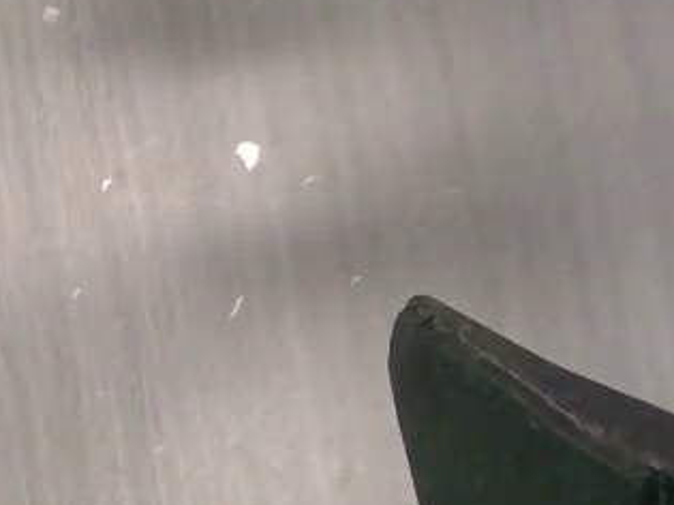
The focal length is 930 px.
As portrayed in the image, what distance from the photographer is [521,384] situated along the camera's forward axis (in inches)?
4.36

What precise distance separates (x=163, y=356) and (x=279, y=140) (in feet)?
0.343

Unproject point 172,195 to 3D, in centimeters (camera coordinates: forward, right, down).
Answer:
(39.0, -7.0, -2.4)

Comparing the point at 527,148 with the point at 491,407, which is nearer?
the point at 491,407

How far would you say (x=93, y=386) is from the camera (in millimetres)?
398

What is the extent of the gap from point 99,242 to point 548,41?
0.654 feet

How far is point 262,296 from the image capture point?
39.3cm

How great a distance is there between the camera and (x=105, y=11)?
383mm

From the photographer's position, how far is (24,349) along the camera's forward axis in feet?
1.302

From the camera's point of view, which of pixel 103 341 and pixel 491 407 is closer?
pixel 491 407

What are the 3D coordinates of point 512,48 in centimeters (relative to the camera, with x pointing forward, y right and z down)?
(38.2, 6.7, -8.1)

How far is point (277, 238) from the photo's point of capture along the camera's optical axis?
1.282 feet

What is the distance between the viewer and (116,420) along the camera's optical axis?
0.399 metres

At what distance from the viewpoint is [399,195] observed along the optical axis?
0.388 metres

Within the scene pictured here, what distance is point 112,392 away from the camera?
1.304ft

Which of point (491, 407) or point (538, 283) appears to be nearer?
point (491, 407)

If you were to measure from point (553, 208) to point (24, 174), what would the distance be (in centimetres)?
21.9

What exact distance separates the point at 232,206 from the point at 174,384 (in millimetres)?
81

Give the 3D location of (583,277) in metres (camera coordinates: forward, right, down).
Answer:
(0.390, 0.093, 0.009)

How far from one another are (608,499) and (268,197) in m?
0.307

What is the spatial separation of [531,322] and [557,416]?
0.296 metres
